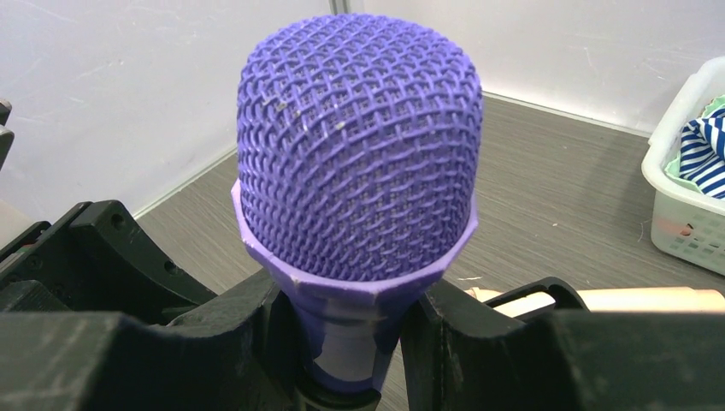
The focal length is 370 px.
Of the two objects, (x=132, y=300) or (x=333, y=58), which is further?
(x=132, y=300)

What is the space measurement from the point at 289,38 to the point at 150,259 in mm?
134

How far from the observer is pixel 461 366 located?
0.064 meters

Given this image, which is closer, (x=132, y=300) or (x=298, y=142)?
(x=298, y=142)

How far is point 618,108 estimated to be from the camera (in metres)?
0.498

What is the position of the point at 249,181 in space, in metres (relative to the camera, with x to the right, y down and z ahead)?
(-0.021, -0.006, 0.072)

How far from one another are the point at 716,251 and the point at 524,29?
0.385 m

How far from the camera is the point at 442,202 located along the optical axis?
6.9cm

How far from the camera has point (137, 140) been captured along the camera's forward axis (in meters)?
0.574

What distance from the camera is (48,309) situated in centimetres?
12.7

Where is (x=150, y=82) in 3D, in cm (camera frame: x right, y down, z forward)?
(-31.4, -19.2, 55.2)

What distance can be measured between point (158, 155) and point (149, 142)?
0.088 ft

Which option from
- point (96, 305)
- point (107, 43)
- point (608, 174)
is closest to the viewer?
point (96, 305)

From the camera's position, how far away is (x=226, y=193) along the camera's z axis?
49.8 centimetres

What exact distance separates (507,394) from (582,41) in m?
0.590

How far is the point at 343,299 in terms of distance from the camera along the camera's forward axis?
7.6cm

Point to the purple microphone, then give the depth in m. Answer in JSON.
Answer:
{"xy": [359, 163], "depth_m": 0.062}

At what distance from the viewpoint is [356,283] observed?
0.239 ft
